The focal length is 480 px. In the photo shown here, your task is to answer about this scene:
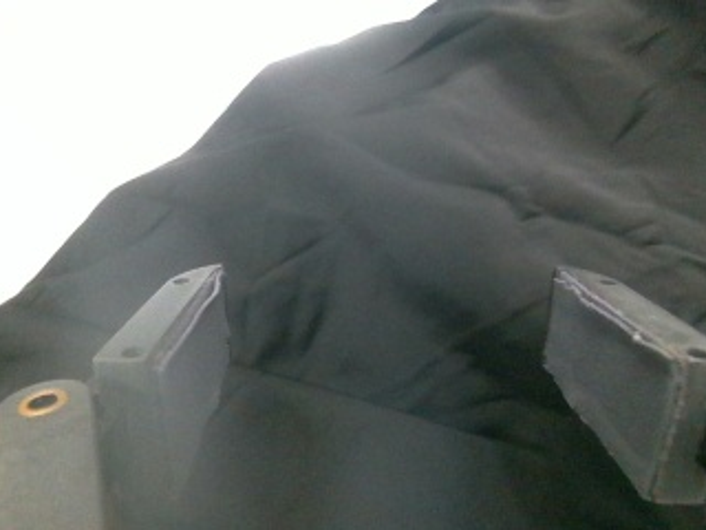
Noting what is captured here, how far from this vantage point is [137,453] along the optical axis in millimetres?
63

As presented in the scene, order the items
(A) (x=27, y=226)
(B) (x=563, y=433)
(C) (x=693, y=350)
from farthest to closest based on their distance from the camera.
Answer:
1. (A) (x=27, y=226)
2. (B) (x=563, y=433)
3. (C) (x=693, y=350)

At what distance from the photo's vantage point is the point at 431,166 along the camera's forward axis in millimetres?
159

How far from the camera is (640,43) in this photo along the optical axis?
19.3 cm

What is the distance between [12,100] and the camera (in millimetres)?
222

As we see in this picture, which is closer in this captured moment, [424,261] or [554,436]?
[554,436]

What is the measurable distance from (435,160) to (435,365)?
0.072 metres

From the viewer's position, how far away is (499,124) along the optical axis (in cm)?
17.7

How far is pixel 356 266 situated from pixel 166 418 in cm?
8.0

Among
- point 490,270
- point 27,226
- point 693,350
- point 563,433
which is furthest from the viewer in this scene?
point 27,226

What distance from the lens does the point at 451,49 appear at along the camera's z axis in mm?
194

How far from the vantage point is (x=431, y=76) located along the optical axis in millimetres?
189

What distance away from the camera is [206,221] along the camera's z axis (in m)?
0.155

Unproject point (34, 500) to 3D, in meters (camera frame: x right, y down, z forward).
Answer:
(-0.031, 0.023, 0.046)

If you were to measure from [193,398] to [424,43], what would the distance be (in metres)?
0.171

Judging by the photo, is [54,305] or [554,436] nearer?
[554,436]

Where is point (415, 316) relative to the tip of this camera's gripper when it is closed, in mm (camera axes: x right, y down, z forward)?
(10, 5, 15)

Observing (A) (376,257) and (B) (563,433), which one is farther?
(A) (376,257)

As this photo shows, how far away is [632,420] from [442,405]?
1.95 inches

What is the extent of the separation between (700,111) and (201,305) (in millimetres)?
195

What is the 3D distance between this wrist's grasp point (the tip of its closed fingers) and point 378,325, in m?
0.017

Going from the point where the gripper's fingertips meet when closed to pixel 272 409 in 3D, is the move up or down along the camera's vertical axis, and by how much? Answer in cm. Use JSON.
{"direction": "down", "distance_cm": 2.8}

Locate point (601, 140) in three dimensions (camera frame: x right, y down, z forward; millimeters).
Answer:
(92, -46, 179)

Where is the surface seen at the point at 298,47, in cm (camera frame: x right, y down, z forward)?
(-2.7, -10.8, 23.6)

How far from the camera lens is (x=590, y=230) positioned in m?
0.157

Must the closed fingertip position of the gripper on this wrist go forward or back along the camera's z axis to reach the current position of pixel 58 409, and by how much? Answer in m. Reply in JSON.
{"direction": "back", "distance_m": 0.054}

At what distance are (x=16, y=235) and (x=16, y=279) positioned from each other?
0.021 m
